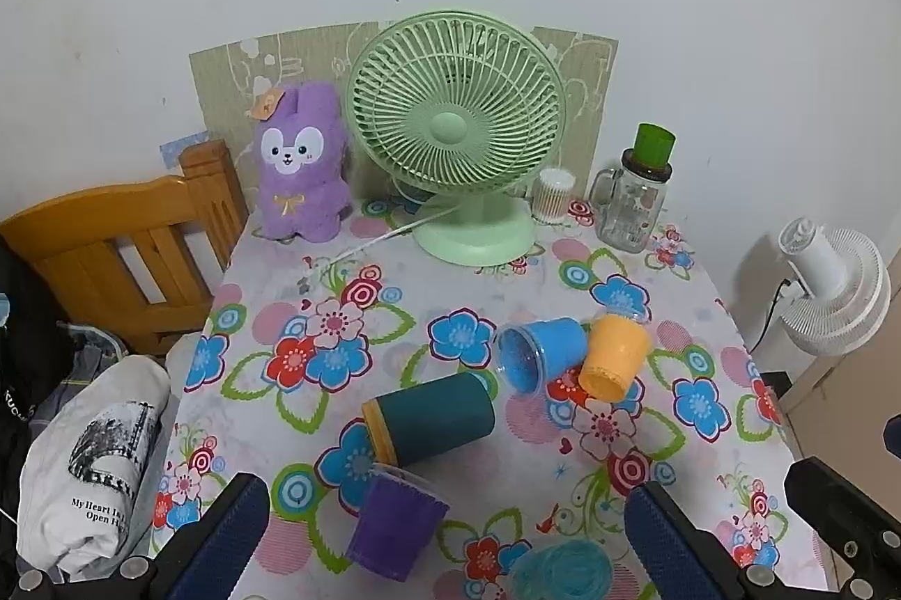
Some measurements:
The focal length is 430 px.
<question>To slide the blue cup seen at <538, 351> away from the purple plush toy, which way do I push it, left or right, from the camera's view?</question>
<answer>right</answer>
<question>Which direction, left or right as seen by the camera, moves the blue cup seen at <538, 351> horizontally farther from the purple plush toy?</question>
<answer>right</answer>
<question>If the photo were a map with north at the top, would the orange cup seen at <619, 344> be south of the purple plush toy?</question>
<answer>yes</answer>
<question>When the orange cup seen at <619, 344> is dragged toward the photo's centre, which side of it trails, right or left?</question>
<answer>right</answer>
<question>To group a napkin with the orange cup seen at <619, 344>, which side of the photo, left or right, should it be placed on?</question>
<answer>right</answer>
